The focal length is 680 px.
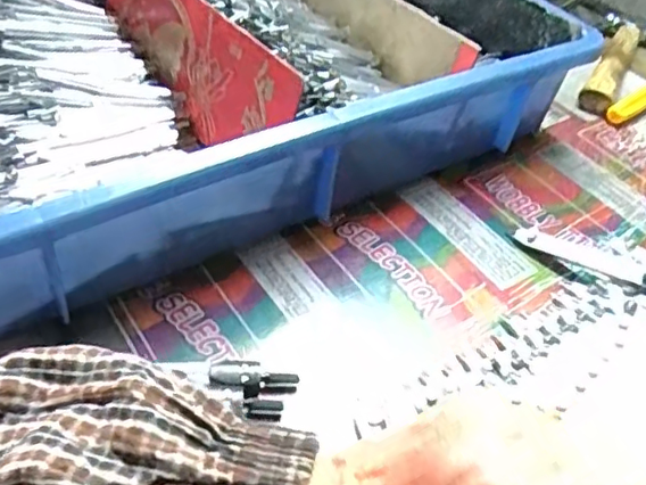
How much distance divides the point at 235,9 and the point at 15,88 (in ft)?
0.460

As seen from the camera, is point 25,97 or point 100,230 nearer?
point 100,230

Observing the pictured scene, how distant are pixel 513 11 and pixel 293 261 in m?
0.248

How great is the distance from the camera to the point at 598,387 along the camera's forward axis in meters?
0.306

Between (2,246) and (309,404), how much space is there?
0.149 metres

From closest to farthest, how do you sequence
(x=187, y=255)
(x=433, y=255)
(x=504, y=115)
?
(x=187, y=255) < (x=433, y=255) < (x=504, y=115)

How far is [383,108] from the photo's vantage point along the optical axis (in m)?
0.350

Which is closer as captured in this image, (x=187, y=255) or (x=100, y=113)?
(x=187, y=255)

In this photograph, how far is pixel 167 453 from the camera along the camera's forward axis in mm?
196

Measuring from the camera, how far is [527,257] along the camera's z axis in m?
0.396

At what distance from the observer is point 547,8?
44.9cm

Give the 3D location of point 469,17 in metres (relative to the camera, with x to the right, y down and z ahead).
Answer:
(0.112, -0.172, 0.517)

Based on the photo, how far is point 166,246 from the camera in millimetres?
337

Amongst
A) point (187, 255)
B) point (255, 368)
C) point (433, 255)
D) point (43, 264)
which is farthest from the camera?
point (433, 255)

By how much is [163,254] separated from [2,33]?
20.1 centimetres

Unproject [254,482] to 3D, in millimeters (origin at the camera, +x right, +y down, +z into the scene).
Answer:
(-20, 70, 200)

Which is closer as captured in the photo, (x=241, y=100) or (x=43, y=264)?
(x=43, y=264)

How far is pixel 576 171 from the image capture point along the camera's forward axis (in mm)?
459

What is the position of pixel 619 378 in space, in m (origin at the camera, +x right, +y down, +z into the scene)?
(0.133, 0.061, 0.310)

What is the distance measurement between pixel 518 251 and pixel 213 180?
190 mm

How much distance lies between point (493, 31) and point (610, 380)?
0.960 ft

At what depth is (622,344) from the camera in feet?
1.071

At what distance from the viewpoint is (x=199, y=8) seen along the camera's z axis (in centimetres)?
41.0
